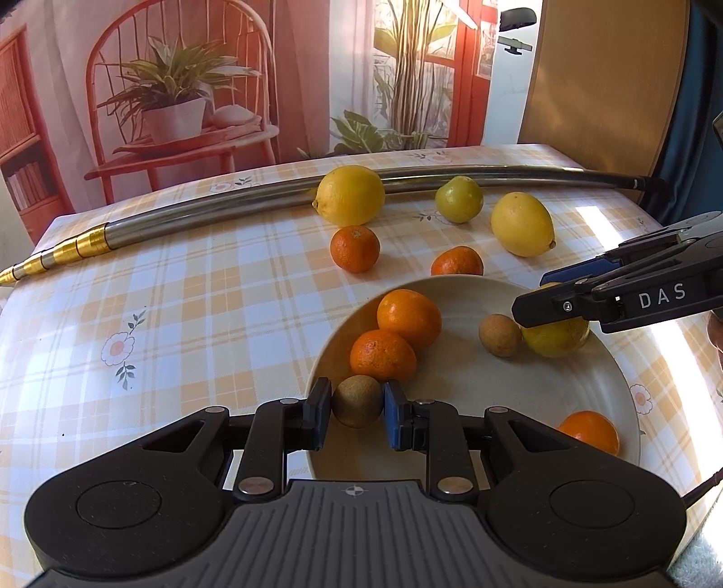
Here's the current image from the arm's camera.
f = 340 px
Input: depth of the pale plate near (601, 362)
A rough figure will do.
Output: 18 centimetres.
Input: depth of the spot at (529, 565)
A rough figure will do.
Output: 4 centimetres.
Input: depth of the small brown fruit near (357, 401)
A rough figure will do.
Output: 14 centimetres.
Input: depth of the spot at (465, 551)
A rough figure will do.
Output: 4 centimetres.
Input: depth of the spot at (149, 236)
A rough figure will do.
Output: 29 centimetres.
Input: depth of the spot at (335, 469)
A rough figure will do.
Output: 14 centimetres.
